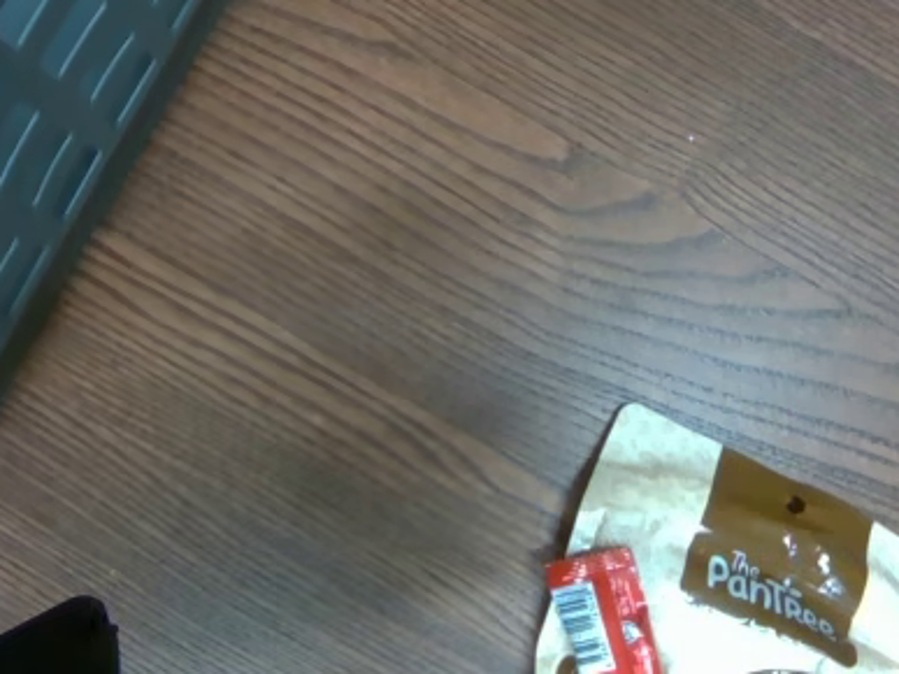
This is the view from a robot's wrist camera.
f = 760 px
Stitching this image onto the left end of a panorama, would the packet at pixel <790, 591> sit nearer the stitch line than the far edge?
yes
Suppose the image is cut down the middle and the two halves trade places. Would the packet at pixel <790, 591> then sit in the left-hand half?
yes
